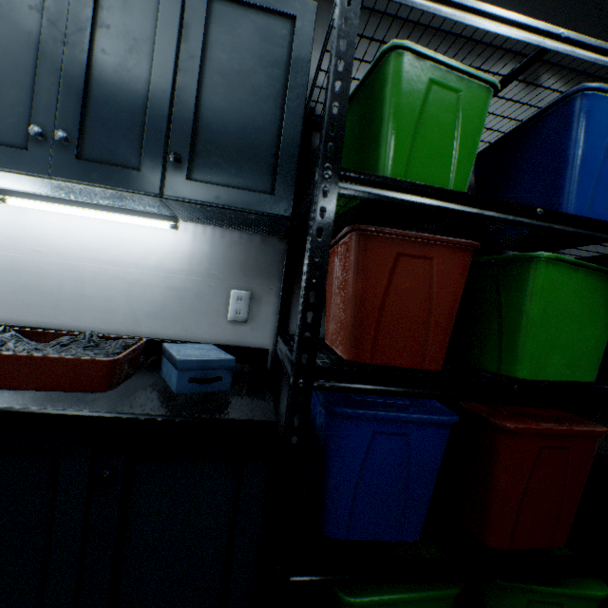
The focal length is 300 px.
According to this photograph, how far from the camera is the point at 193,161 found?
3.07ft

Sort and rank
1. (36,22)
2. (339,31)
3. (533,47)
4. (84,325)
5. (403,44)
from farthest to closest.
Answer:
(533,47) → (84,325) → (36,22) → (403,44) → (339,31)

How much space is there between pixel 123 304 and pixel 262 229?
62cm

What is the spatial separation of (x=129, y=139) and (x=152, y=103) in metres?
0.13

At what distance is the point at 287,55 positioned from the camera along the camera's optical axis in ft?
3.20

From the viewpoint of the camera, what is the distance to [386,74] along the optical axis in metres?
0.80

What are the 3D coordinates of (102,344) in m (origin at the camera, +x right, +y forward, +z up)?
(-0.67, 1.00, -0.13)

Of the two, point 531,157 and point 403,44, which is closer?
point 403,44

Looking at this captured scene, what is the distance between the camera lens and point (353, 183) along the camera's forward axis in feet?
2.38

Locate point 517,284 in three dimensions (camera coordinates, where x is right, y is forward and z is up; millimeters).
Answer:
(632, 901, 58)

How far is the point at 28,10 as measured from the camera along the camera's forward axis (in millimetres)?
854

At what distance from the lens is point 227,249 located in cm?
126

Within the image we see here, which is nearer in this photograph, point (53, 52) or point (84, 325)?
point (53, 52)

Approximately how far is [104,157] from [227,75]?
0.45 metres

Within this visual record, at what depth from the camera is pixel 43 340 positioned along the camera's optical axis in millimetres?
998

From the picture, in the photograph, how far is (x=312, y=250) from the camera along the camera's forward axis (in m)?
0.70

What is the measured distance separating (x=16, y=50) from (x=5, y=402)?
96cm

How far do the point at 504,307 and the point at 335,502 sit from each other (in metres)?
0.75

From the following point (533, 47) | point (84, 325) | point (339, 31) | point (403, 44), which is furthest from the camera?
point (533, 47)

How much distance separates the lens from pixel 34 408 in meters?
0.63

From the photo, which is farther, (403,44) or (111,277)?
(111,277)

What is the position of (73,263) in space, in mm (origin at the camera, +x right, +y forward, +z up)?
(-885, 1168, 155)

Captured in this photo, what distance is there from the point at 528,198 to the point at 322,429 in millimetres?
988
